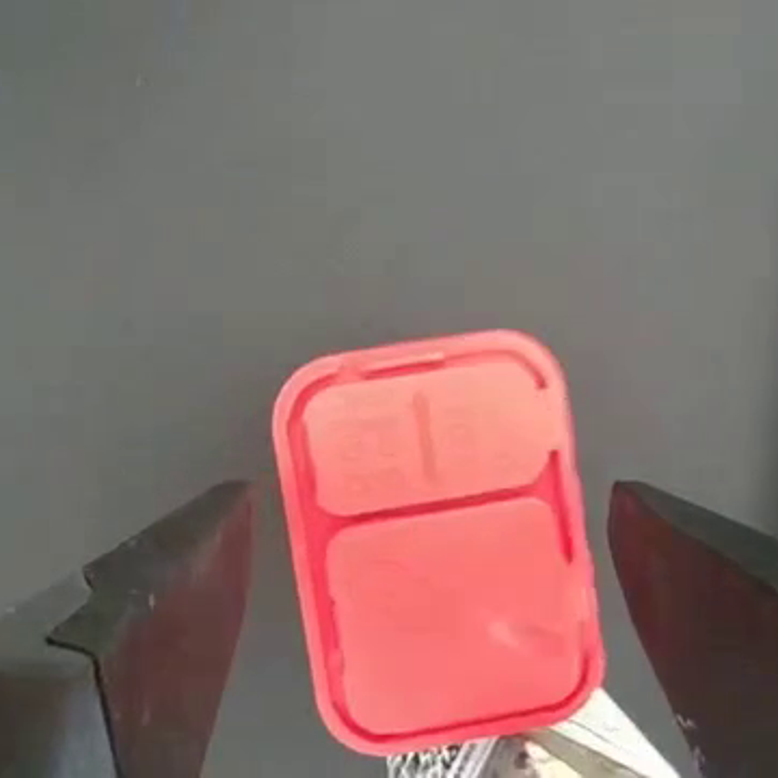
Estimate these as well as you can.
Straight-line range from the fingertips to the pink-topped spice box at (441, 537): 0.2 in.
